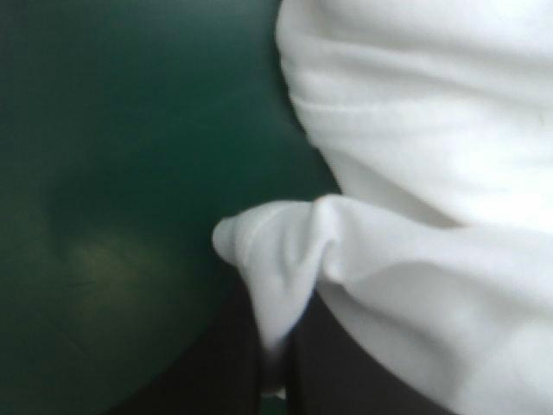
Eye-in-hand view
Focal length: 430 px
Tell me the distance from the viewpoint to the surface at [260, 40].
3.9 inches
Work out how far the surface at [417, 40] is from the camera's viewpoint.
3.3 inches
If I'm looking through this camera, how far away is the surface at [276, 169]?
4.3 inches
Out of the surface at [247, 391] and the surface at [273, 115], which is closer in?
the surface at [247, 391]
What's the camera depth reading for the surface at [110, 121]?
4.0 inches
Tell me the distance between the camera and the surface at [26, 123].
4.0 inches
